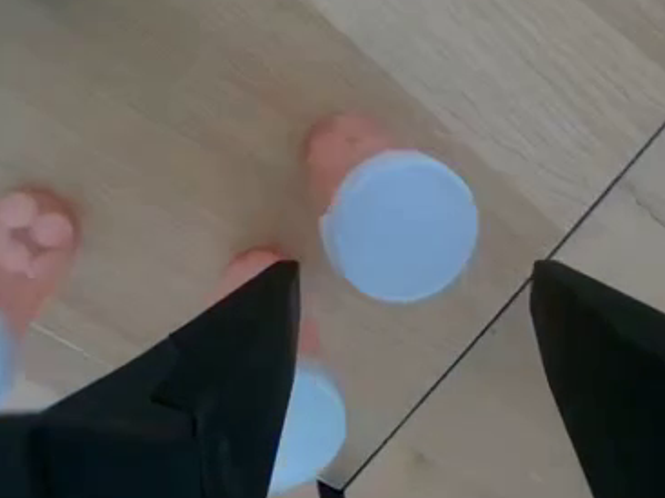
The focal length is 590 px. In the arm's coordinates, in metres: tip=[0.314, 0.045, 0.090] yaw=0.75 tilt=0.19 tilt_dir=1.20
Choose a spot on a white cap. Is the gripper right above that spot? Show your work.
White cap: at (400, 220)
Where the gripper would land: (428, 283)
Gap right in the picture ≈ -0.006 m
Gap up in the picture ≈ 0.014 m
Picture right, in the arm's axes = (cos(yaw), sin(yaw)) = (cos(0.75), sin(0.75)) = (0.732, 0.682)
Picture up, in the arm's axes = (-sin(yaw), cos(yaw)) = (-0.682, 0.732)
Move = gap right × picture right + gap up × picture up = -0.006 × (0.732, 0.682) + 0.014 × (-0.682, 0.732) = (-0.014, 0.006) m
Goal = tip + move = (0.314, 0.045) + (-0.014, 0.006) = (0.300, 0.051) m
Distance to move = √((-0.014)² + 0.006²) = 0.015 m
Lined up (within 0.02 m)? 0.015 < 0.02, so yes
